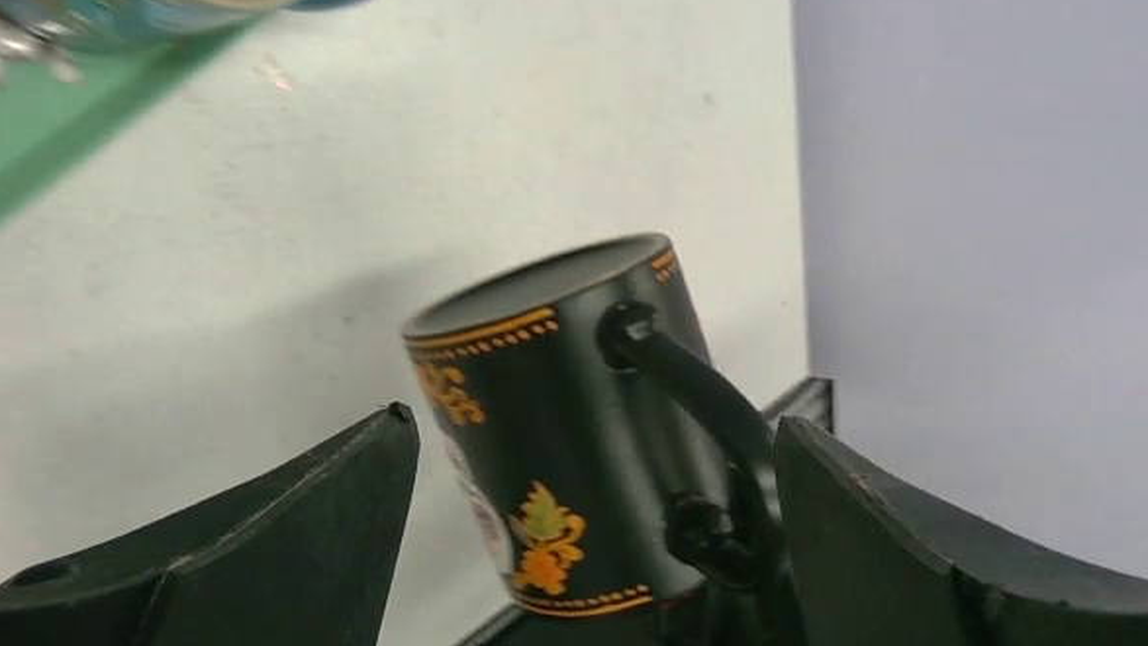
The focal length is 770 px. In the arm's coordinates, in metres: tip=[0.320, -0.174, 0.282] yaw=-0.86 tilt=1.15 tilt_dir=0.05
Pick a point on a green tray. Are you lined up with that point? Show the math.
Green tray: pixel (47, 122)
Where the gripper would land if lowered straight down: (78, 349)
Offset right in the picture ~ -0.008 m
Offset up in the picture ~ 0.087 m
Picture right, in the arm's axes = (cos(yaw), sin(yaw)) = (cos(-0.86), sin(-0.86)) = (0.652, -0.758)
Picture up, in the arm's axes = (-sin(yaw), cos(yaw)) = (0.758, 0.652)
Move = offset right * picture right + offset up * picture up = -0.008 * (0.652, -0.758) + 0.087 * (0.758, 0.652) = (0.061, 0.063) m
Goal = tip + move = (0.320, -0.174) + (0.061, 0.063) = (0.381, -0.111) m
Distance to move = sqrt(0.061**2 + 0.063**2) = 0.088 m
Lined up (within 0.02 m)? 0.088 >= 0.02, so no
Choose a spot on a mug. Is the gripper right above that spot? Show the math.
Mug: pixel (614, 464)
Where the gripper would land if lowered straight down: (78, 349)
Offset right in the picture ~ 0.075 m
Offset up in the picture ~ -0.029 m
Picture right, in the arm's axes = (cos(yaw), sin(yaw)) = (cos(-0.86), sin(-0.86)) = (0.652, -0.758)
Picture up, in the arm's axes = (-sin(yaw), cos(yaw)) = (0.758, 0.652)
Move = offset right * picture right + offset up * picture up = 0.075 * (0.652, -0.758) + (-0.029) * (0.758, 0.652) = (0.027, -0.076) m
Goal = tip + move = (0.320, -0.174) + (0.027, -0.076) = (0.347, -0.250) m
Distance to move = sqrt(0.027**2 + (-0.076)**2) = 0.081 m
Lined up (within 0.02 m)? 0.081 >= 0.02, so no
